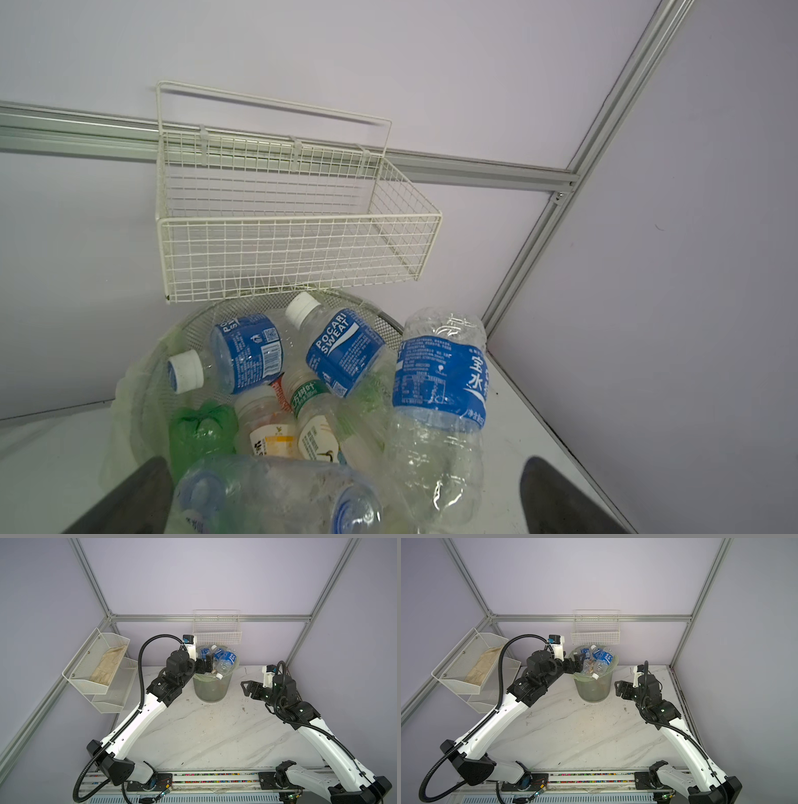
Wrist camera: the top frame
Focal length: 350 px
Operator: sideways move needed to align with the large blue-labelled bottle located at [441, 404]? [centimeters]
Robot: right: 6.2 centimeters
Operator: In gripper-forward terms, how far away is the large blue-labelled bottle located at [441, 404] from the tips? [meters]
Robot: 0.105 meters
